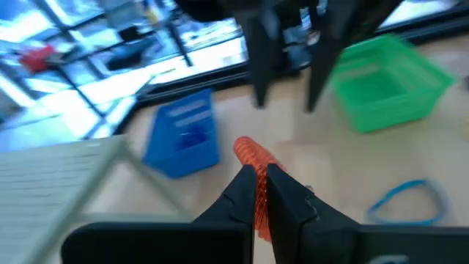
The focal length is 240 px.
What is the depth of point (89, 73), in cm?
325.9
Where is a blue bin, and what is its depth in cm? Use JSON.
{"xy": [185, 133], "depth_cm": 46.0}
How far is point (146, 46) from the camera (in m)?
2.377
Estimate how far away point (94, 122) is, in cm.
267.0
